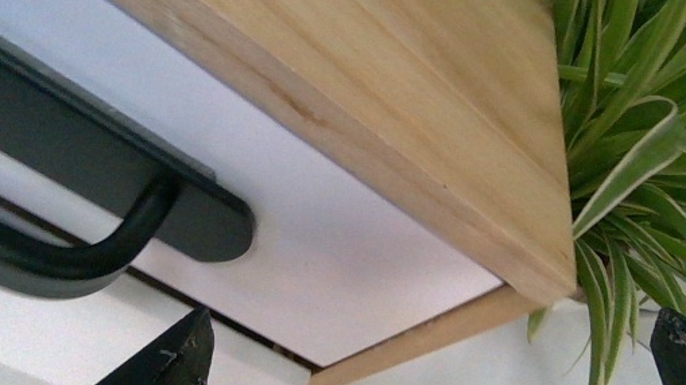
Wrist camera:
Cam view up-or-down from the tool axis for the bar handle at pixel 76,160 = up
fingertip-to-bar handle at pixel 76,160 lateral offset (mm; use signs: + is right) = -72
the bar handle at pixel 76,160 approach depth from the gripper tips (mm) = 26
